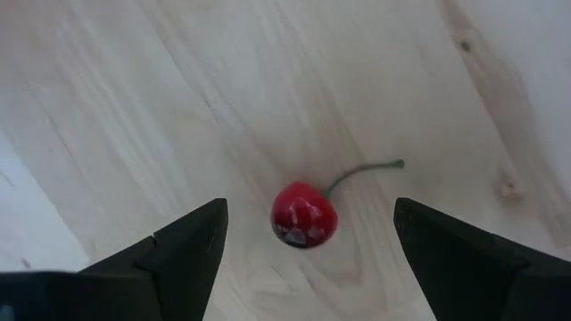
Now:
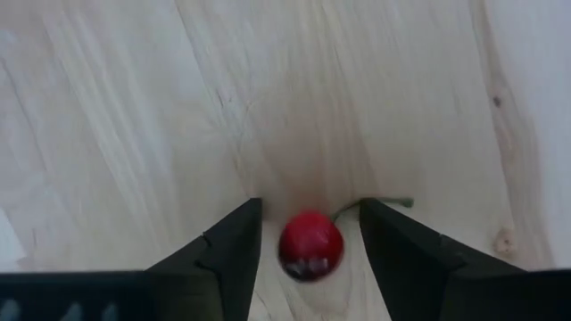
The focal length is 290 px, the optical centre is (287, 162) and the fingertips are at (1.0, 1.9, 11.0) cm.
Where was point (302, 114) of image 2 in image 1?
[280, 103]
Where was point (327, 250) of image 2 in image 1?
[320, 218]
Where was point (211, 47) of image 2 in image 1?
[191, 60]
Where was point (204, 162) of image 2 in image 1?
[206, 159]
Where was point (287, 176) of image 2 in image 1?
[278, 160]
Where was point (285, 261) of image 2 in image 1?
[282, 232]
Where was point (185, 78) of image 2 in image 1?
[175, 90]
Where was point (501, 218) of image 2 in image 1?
[499, 163]
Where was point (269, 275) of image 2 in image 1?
[281, 249]
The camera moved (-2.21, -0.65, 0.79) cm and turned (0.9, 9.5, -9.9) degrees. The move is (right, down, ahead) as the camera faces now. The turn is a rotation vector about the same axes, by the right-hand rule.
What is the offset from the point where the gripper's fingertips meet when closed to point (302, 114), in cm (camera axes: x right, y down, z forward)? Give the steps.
Same point in image 1: (280, 103)
Lens distortion: small
Corrected for the turn = (280, 103) rotated by (-0.9, -9.5, 9.9) degrees = (242, 102)
Parallax in x = 242 − 302 = -60 px
Pixels from centre = 242 − 287 = -45 px
Depth = (focal length × move right − pixels from centre × move ahead) / parallax = (290 × (-2.21) − (-45) × 0.79) / (-60) = (-640.9 − (-35.55)) / (-60) = -605.35 / (-60) = 10.1 cm
Right of the camera = (x − centre x) × depth / focal length = (302 − 287) × 10.1 / 290 = 0.5 cm
Down from the camera = (y − centre y) × depth / focal length = (114 − 162) × 10.1 / 290 = -1.7 cm
From the fingertips = (right, down, depth) − fingertips = (0.5, -1.7, 10.1) − (1.0, 1.9, 11.0) = (-0.5, -3.6, -0.9) cm
Between the fingers? no
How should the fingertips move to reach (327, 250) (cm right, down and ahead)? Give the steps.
Same point in image 1: (320, 218)
Lens distortion: small
Corrected for the turn = (320, 218) rotated by (-0.9, -9.5, 9.9) degrees = (262, 223)
Parallax in x = 262 − 327 = -65 px
Pixels from centre = 262 − 287 = -25 px
Depth = (focal length × move right − pixels from centre × move ahead) / parallax = (290 × (-2.21) − (-25) × 0.79) / (-65) = (-640.9 − (-19.75)) / (-65) = -621.15 / (-65) = 9.6 cm
Right of the camera = (x − centre x) × depth / focal length = (327 − 287) × 9.6 / 290 = 1.3 cm
Down from the camera = (y − centre y) × depth / focal length = (250 − 162) × 9.6 / 290 = 2.9 cm
From the fingertips = (right, down, depth) − fingertips = (1.3, 2.9, 9.6) − (1.0, 1.9, 11.0) = (0.3, 1.0, -1.4) cm
Between the fingers? yes
